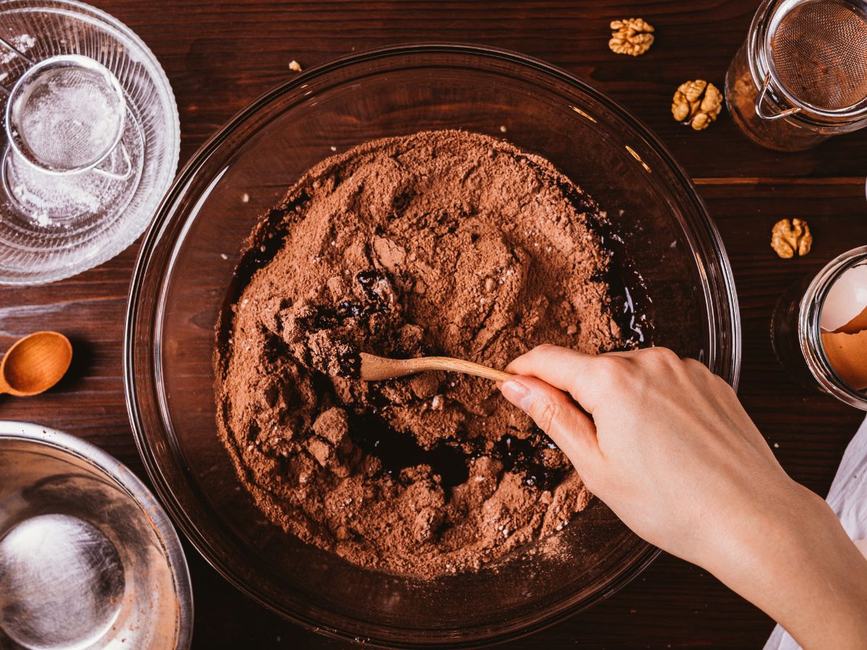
> Could you estimate how far the wooden spoon at pixel [423, 364] is from the camera (meters)?
The z-distance from the camera to the wooden spoon at pixel [423, 364] is 0.402 meters.
> how far away is the walnut at pixel [696, 103] from the camera in this shot
(Unit: meters)
The walnut at pixel [696, 103] has a depth from the camera of 0.453 meters.
> From the camera, how far is the surface at [444, 51] (meters)?
The distance from the camera to the surface at [444, 51] is 0.436 meters.
> Range to the surface at [724, 211] (meters)?
The surface at [724, 211] has a depth from the camera of 0.460 meters.
